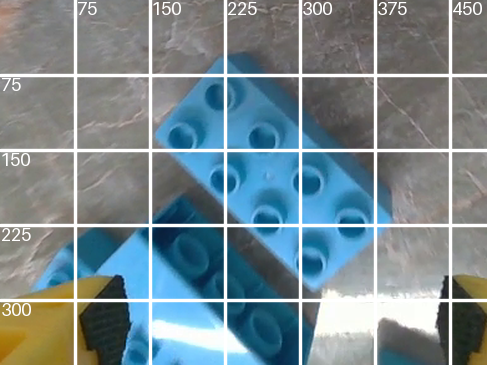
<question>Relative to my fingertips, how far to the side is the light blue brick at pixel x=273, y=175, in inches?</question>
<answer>Should be 0.1 inches to the left.</answer>
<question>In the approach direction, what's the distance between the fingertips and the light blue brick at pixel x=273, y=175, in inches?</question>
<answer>Around 1.7 inches forward.</answer>
